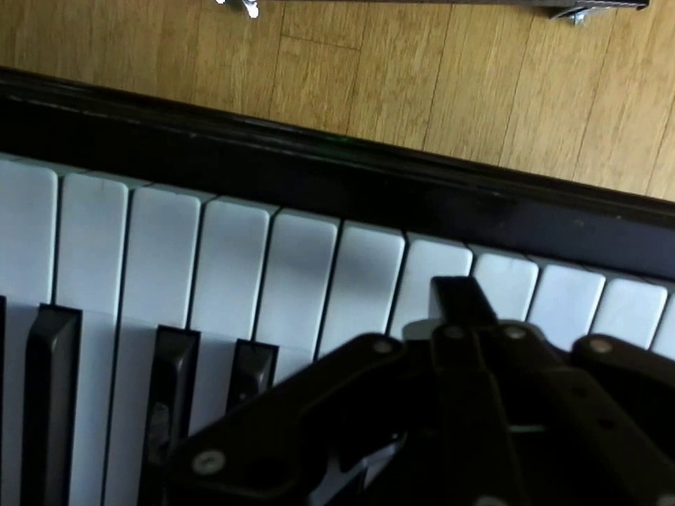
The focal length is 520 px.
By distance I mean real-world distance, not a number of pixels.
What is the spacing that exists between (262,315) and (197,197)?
0.05 m

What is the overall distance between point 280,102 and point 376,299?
75.0 centimetres

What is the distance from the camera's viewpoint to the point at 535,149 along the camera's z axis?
88.3 cm

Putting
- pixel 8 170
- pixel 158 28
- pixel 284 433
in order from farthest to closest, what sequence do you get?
pixel 158 28, pixel 8 170, pixel 284 433

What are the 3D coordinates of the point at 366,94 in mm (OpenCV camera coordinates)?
(49, -267, 867)

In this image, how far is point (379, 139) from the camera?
886mm

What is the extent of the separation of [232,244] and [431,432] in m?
0.11

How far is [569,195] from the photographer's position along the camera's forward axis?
7.62 inches

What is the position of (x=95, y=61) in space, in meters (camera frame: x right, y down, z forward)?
(-0.400, -0.317, 0.870)

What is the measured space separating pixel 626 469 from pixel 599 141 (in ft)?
3.05

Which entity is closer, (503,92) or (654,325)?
(654,325)

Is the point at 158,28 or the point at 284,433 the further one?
the point at 158,28

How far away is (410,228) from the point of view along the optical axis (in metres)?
0.19

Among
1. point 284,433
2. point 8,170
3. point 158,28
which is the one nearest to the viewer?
point 284,433

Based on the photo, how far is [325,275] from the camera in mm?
181

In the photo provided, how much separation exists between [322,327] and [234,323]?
31 mm

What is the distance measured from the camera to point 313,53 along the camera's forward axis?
85.5cm

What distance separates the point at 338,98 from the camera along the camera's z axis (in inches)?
34.25

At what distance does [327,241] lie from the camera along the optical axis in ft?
0.58

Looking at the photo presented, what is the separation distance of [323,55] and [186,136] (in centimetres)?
72.8

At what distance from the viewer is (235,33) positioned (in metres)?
0.85

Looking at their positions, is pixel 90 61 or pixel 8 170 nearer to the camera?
pixel 8 170

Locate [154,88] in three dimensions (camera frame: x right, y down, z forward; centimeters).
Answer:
(-30.5, -27.5, 87.4)
